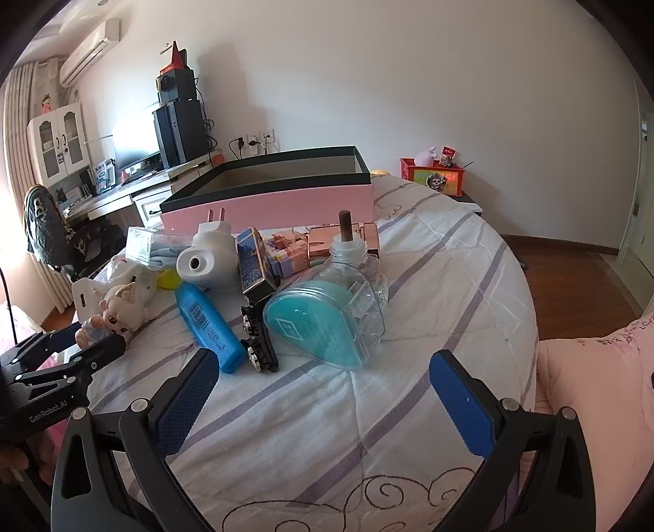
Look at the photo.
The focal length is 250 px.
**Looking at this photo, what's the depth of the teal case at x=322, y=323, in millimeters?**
128

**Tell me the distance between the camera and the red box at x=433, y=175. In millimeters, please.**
1130

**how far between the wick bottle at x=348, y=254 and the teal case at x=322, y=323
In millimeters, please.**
44

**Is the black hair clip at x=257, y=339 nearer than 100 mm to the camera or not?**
no

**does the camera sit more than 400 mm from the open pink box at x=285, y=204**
no

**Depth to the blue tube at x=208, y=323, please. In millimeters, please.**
155

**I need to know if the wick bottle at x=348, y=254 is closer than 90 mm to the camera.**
no

